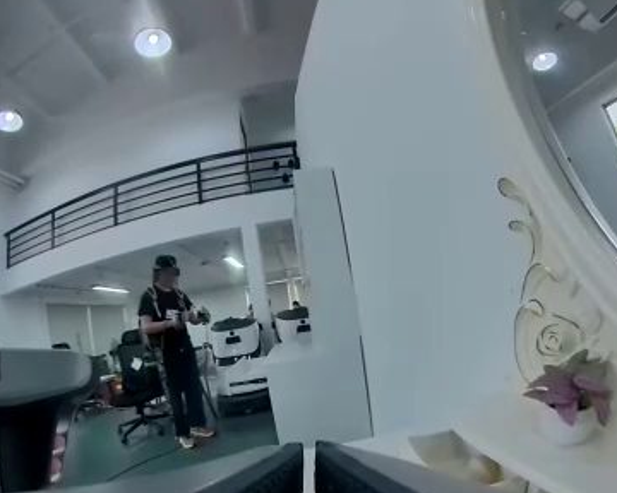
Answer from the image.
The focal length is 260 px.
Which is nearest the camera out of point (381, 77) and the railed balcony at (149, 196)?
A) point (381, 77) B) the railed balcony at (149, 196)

A

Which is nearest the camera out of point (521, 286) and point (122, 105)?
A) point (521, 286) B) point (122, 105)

A

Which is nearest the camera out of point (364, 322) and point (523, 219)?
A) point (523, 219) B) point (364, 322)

A

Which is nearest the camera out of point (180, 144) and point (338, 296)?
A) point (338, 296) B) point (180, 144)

A

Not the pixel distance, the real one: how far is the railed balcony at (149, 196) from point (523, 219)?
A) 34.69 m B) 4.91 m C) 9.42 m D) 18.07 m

B

